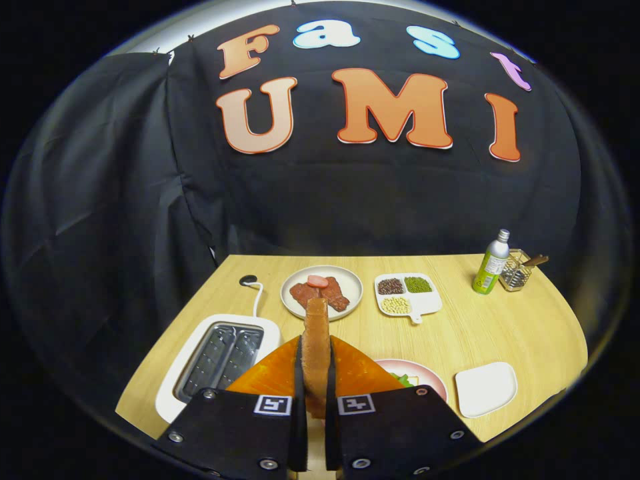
Along the depth axis, the green bottle at (x=491, y=263) lies beyond the toaster at (x=217, y=360) by 21.0 centimeters.
The white divided dish at (x=407, y=294) appears at a camera distance of 47.7 centimeters.
The estimated distance from pixel (x=392, y=149) to pixel (x=368, y=351) is 62.2 centimeters.
Ranking pixel (x=368, y=351) and pixel (x=392, y=149) by depth, the farther comes out as pixel (x=392, y=149).
Of pixel (x=223, y=162) and pixel (x=176, y=335), the more remote from the camera is pixel (x=223, y=162).
Between pixel (x=315, y=127) and pixel (x=289, y=328), the one lying at greater depth is pixel (x=315, y=127).
